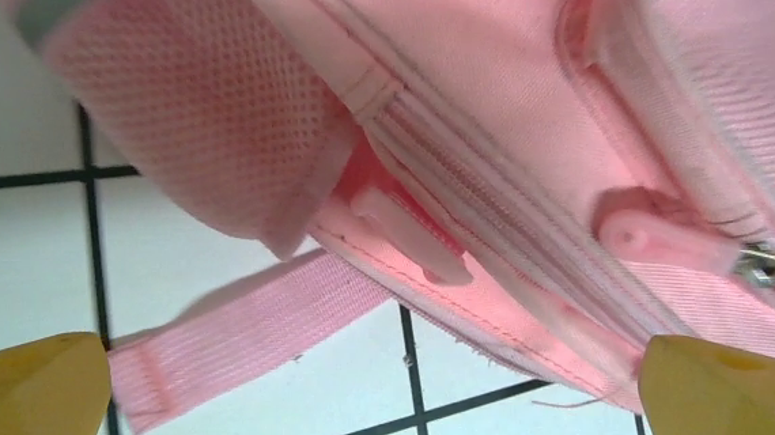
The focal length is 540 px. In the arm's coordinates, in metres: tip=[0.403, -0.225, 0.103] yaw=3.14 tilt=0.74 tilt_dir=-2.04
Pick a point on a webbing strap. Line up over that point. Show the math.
Webbing strap: at (248, 333)
Where the gripper would land: (266, 315)
Gap right in the picture ~ -0.006 m
Gap up in the picture ~ -0.006 m
Picture right, in the arm's axes = (cos(yaw), sin(yaw)) = (cos(3.14), sin(3.14)) = (-1.000, 0.002)
Picture up, in the arm's axes = (-sin(yaw), cos(yaw)) = (-0.002, -1.000)
Move = gap right * picture right + gap up * picture up = -0.006 * (-1.000, 0.002) + (-0.006) * (-0.002, -1.000) = (0.006, 0.006) m
New position = tip + move = (0.403, -0.225) + (0.006, 0.006) = (0.409, -0.219) m
Length of the move = sqrt(0.006**2 + 0.006**2) = 0.008 m
Already lined up (within 0.02 m)? 0.008 < 0.02, so yes
